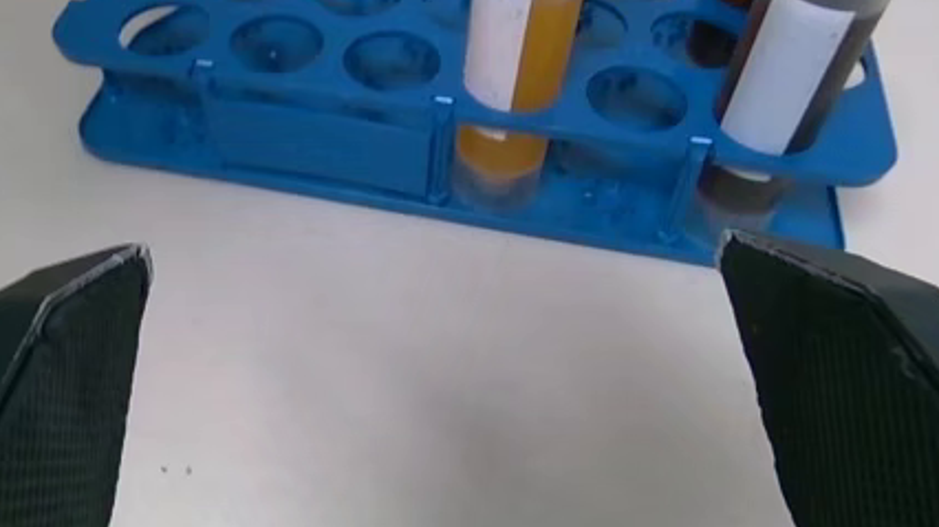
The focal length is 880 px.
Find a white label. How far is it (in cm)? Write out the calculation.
Position in the image: (801, 36)
Edge pixels: (749, 57), (815, 86)
Size in the image = sqrt((815 - 749)**2 + (86 - 57)**2) = 72 px
Physical size ~ 1.7 cm
Distance from the camera = focal length * physical size / size in the image = 880 * 1.7 / 72 = 20.8 cm
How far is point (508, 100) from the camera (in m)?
0.231
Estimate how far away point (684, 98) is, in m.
0.240
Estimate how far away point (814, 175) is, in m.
0.221
